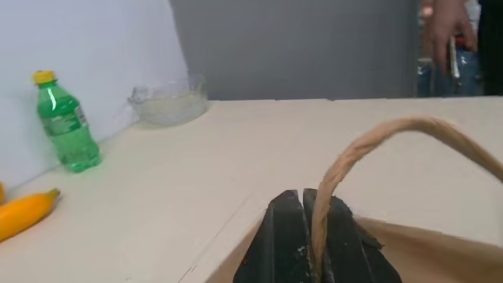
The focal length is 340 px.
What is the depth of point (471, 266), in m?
0.243
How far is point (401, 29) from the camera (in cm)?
81.1
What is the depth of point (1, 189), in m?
0.487
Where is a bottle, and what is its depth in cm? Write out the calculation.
Position in the image: (59, 109)
Opposite edges: (42, 71), (84, 169)
Apparent size = sqrt((84 - 42)^2 + (169 - 71)^2) = 107 px
Real size: about 16.0 cm
Distance from the camera = focal length * real size / apparent size = 340 * 16.0 / 107 = 50.8 cm
